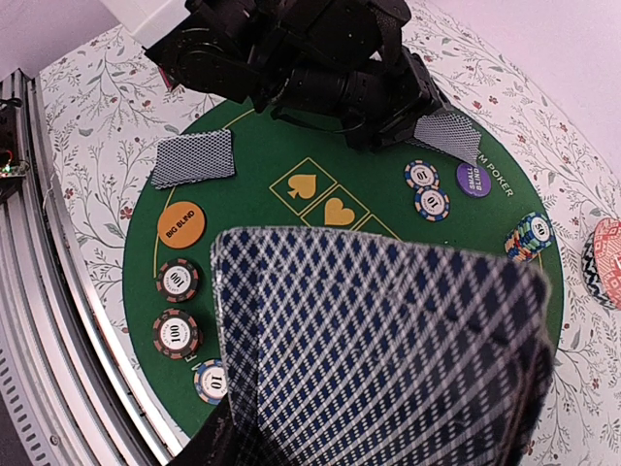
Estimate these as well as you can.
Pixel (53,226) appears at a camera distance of 12.3 inches.
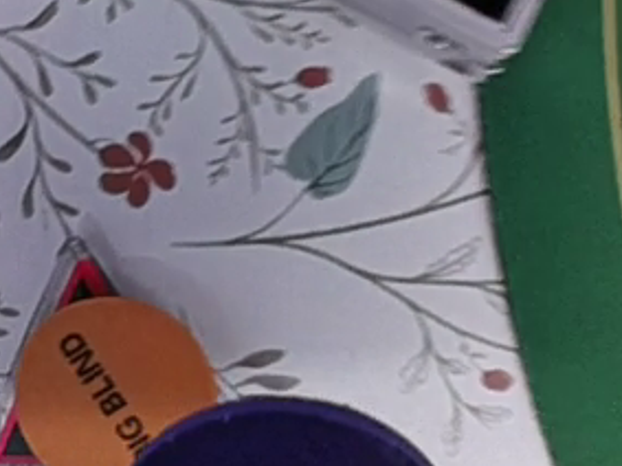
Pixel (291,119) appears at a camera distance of 7.1 inches.
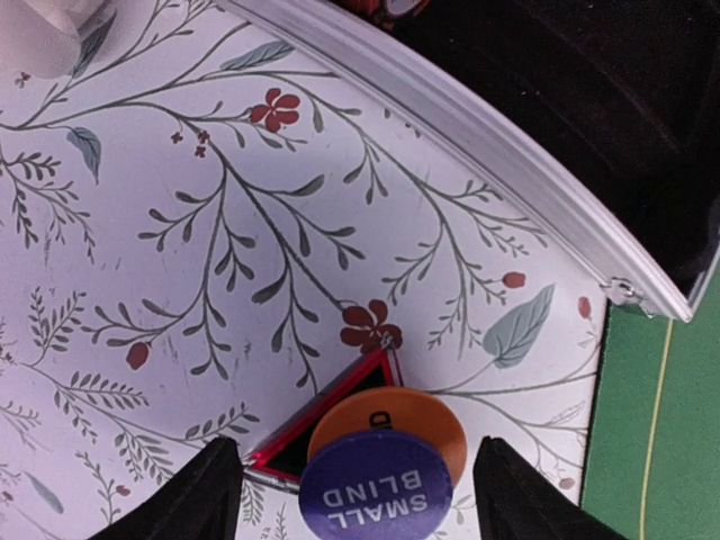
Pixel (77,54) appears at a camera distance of 3.7 inches.
